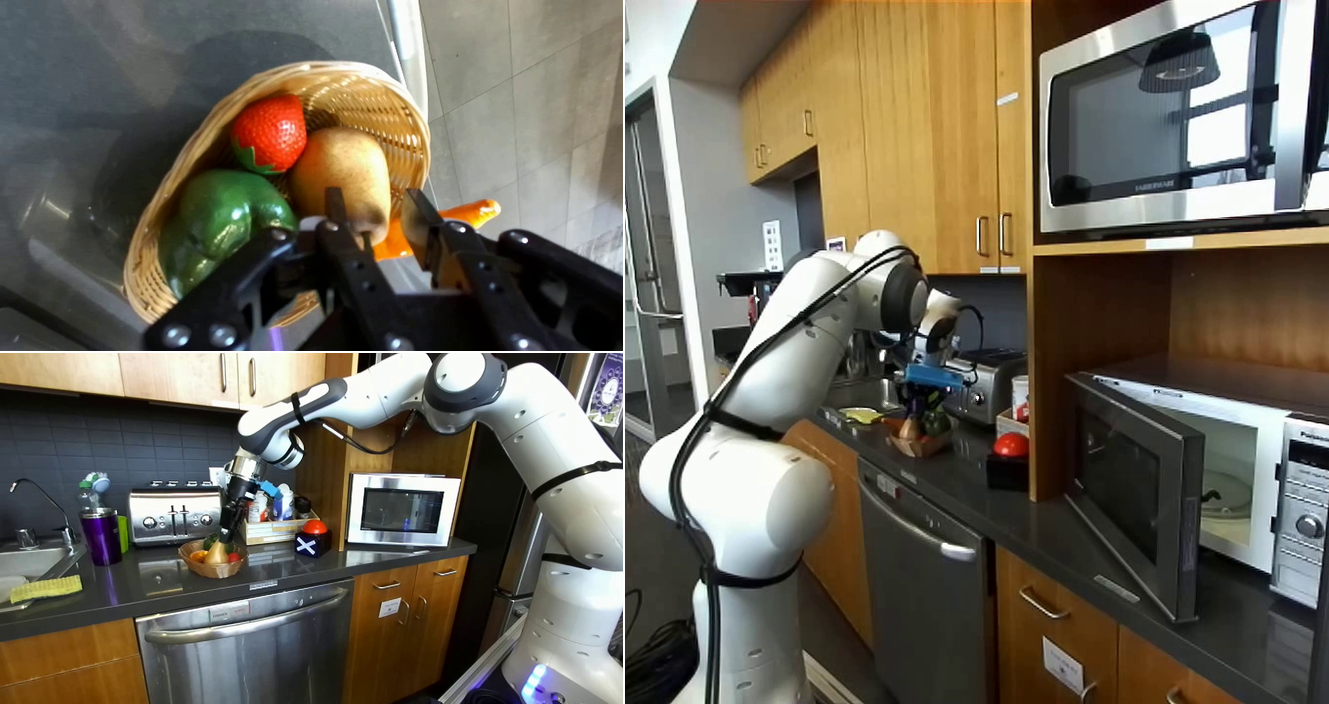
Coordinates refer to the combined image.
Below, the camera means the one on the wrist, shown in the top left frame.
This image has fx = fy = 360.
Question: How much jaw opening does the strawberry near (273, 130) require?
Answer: 4.2 centimeters

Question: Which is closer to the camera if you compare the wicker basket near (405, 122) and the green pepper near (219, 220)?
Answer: the green pepper

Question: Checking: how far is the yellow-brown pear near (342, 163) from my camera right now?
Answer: 19.6 centimeters

